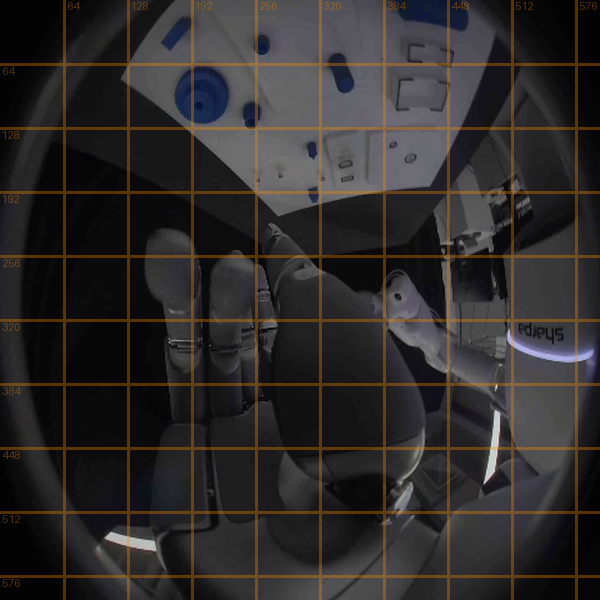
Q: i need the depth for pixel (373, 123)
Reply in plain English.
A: Estimated at 6.8 inches.
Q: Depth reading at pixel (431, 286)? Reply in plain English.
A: Looks like 46.9 inches.
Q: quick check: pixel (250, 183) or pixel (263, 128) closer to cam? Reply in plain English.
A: I'd say pixel (263, 128).
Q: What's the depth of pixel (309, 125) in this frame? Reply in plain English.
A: About 7.3 inches from the camera.
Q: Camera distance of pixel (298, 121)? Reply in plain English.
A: Looks like 7.1 inches.
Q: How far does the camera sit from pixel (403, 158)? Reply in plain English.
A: It's about 8.6 inches away.
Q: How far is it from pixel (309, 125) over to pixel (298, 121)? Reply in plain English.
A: About 0.7 inches.
